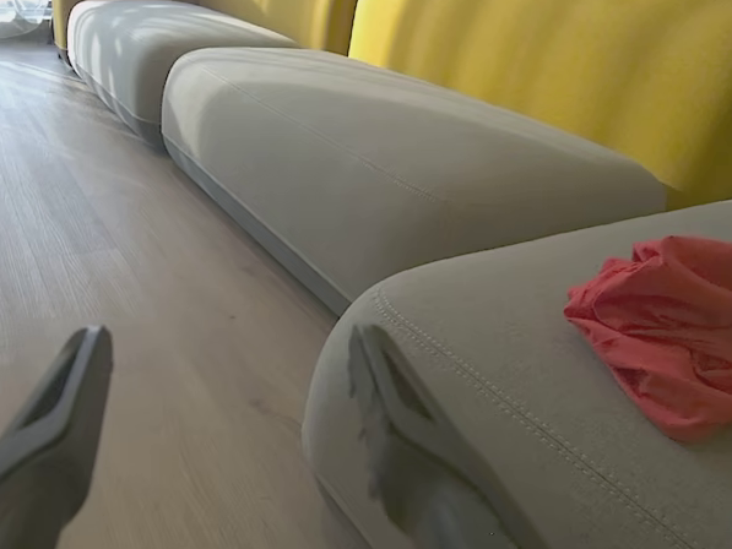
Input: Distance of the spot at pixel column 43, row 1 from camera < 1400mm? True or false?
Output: false
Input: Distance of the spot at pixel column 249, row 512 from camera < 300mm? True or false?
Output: false
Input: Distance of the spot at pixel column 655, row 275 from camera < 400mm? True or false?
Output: false
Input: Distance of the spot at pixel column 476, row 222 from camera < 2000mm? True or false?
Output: true
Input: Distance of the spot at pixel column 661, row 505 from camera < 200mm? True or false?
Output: false
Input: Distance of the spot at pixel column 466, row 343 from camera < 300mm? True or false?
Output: false
